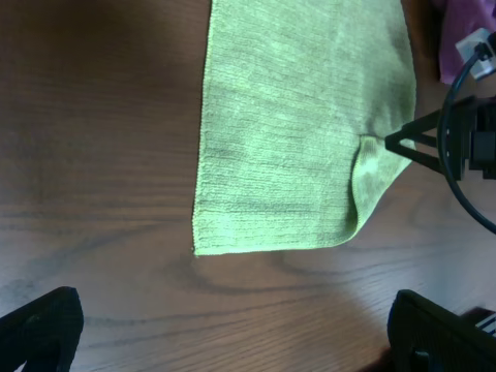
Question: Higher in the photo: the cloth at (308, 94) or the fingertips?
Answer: The cloth at (308, 94).

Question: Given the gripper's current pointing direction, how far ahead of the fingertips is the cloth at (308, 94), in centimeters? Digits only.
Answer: 28.0

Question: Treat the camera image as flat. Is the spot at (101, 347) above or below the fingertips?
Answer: Below.

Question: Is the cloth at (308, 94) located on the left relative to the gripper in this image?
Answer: No.

